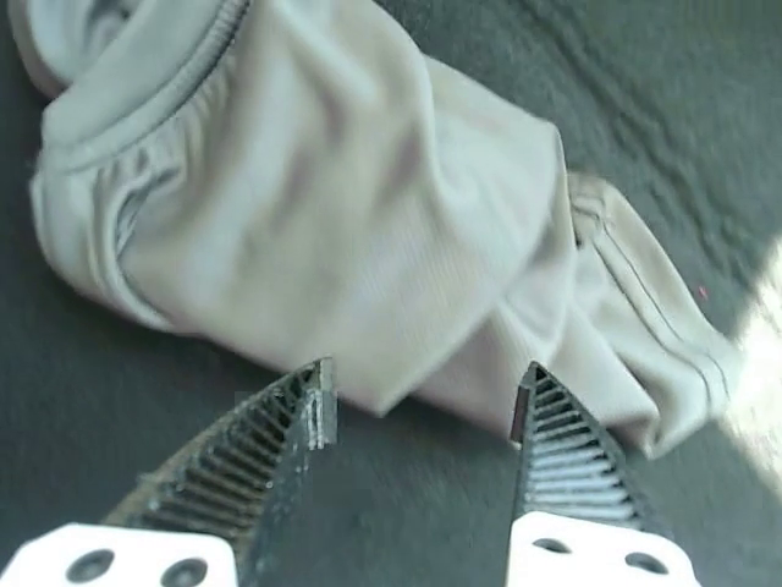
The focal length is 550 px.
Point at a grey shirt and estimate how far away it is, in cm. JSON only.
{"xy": [342, 209], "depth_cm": 15.7}
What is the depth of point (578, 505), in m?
0.087
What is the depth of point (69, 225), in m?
0.163
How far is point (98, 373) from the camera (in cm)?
18.3
